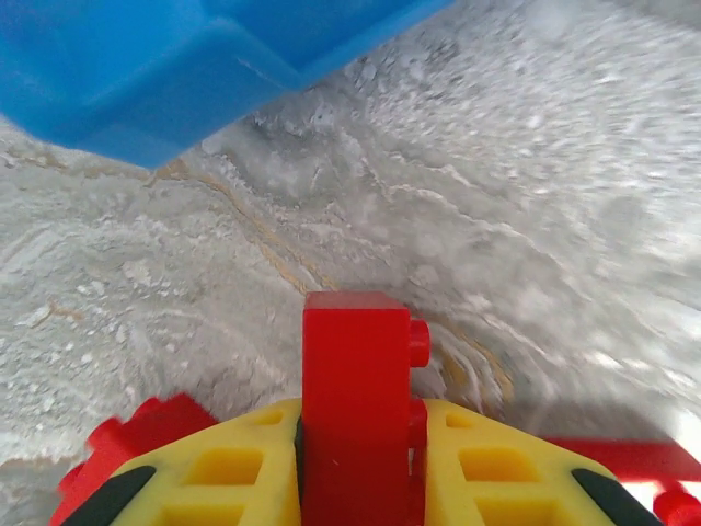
Assess if the blue bin at (131, 77) is at a larger distance from the camera than the marbled table at (526, 219). Answer yes or no.
No.
Assess if the surface at (536, 289) is at a larger distance from the camera than the surface at (177, 386). Answer yes or no.
No.
Assess if the surface at (53, 289) is at a larger distance from the camera than the surface at (475, 397). Answer yes or no.
Yes.
How much distance lies between the blue bin at (131, 77) and the marbled table at (526, 219), point to point?
9.3 cm.
Work out how far the surface at (177, 386) is from the surface at (239, 309).
3.3 cm.
What's the straight distance from the surface at (475, 397) over to the surface at (53, 289)?
13.9 cm.
